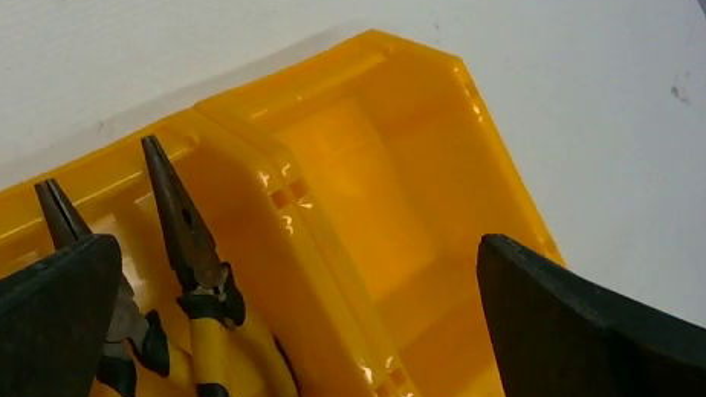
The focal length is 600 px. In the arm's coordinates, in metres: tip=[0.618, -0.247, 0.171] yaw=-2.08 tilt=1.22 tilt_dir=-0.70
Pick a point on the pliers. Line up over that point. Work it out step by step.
Pliers: at (213, 303)
Where the gripper would land: (181, 290)
Offset right in the picture ≈ 0.013 m
Offset up in the picture ≈ -0.004 m
Picture right, in the arm's axes = (cos(yaw), sin(yaw)) = (cos(-2.08), sin(-2.08)) = (-0.487, -0.873)
Picture up, in the arm's axes = (-sin(yaw), cos(yaw)) = (0.873, -0.487)
Move = offset right · picture right + offset up · picture up = 0.013 · (-0.487, -0.873) + (-0.004) · (0.873, -0.487) = (-0.010, -0.009) m
Goal = tip + move = (0.618, -0.247) + (-0.010, -0.009) = (0.608, -0.256) m
Distance to move = √((-0.010)² + (-0.009)²) = 0.013 m
Lined up already (within 0.02 m)? 0.013 < 0.02, so yes
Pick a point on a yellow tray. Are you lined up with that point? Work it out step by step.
Yellow tray: at (349, 176)
Where the gripper would land: (181, 290)
Offset right in the picture ≈ 0.100 m
Offset up in the picture ≈ 0.072 m
Picture right, in the arm's axes = (cos(yaw), sin(yaw)) = (cos(-2.08), sin(-2.08)) = (-0.487, -0.873)
Picture up, in the arm's axes = (-sin(yaw), cos(yaw)) = (0.873, -0.487)
Move = offset right · picture right + offset up · picture up = 0.100 · (-0.487, -0.873) + 0.072 · (0.873, -0.487) = (0.014, -0.122) m
Goal = tip + move = (0.618, -0.247) + (0.014, -0.122) = (0.632, -0.369) m
Distance to move = √(0.014² + (-0.122)²) = 0.123 m
Lined up (within 0.02 m)? 0.123 ≥ 0.02, so no
